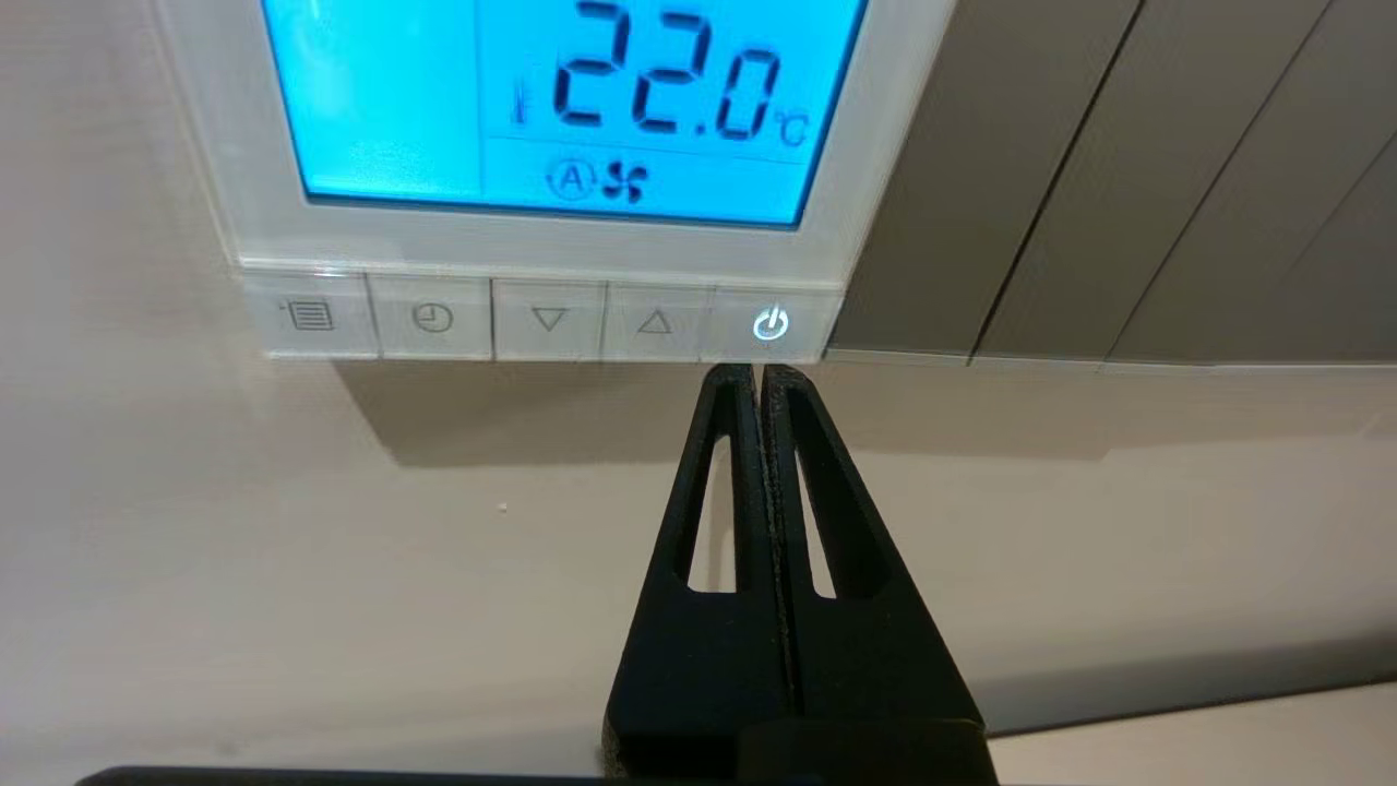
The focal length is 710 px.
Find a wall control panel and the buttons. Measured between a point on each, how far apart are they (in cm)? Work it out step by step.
Wall control panel: at (546, 246), depth ≈ 10.0 cm
Buttons: at (546, 321), depth ≈ 10.7 cm
Gap across the image ≈ 1.0 cm
Depth gap = 10.7 − 10.0 = 0.7 cm
Total distance = √(gap across the image² + depth gap²) = √(1.0² + 0.7²) = 1.2 cm
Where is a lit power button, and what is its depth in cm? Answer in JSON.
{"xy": [769, 324], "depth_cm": 11.6}
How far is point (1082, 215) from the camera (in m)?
0.11
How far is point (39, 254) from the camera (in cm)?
10.2
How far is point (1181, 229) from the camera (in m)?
0.12
